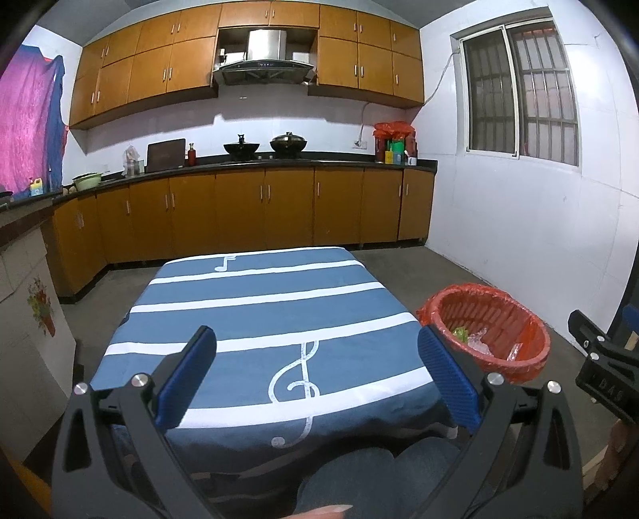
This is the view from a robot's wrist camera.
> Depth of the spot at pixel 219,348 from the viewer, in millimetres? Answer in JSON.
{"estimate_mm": 328}
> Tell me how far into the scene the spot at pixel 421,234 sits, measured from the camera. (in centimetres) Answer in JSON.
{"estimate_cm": 224}
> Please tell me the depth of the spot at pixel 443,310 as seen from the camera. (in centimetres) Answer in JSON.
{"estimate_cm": 48}
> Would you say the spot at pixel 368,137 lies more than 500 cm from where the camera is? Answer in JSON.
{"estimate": false}
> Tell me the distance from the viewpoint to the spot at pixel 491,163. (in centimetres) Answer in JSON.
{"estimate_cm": 138}
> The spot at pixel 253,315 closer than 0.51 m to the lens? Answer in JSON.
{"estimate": true}
